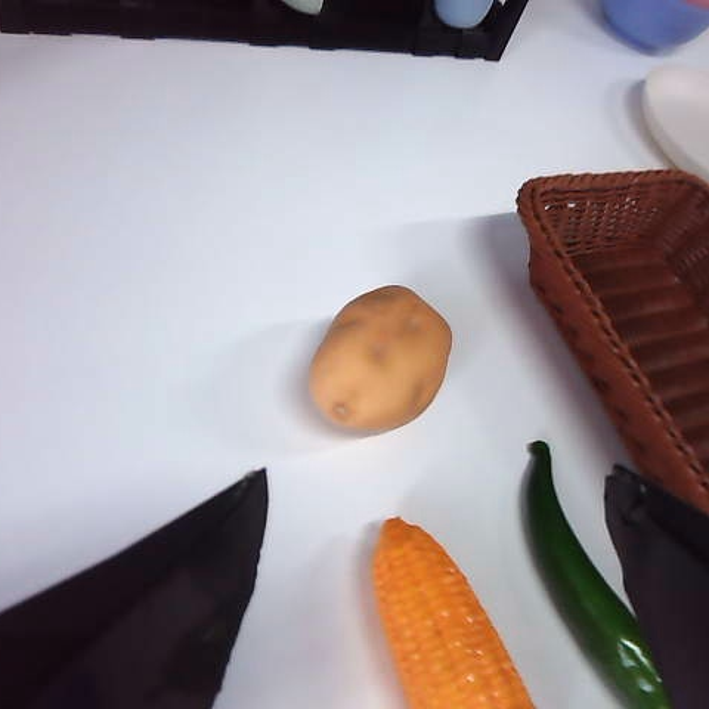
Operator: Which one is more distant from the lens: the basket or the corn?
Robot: The basket.
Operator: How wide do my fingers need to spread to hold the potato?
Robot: Roughly 0.064 meters.
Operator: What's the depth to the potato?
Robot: Roughly 0.320 meters.
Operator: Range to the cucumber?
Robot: Roughly 0.330 meters.
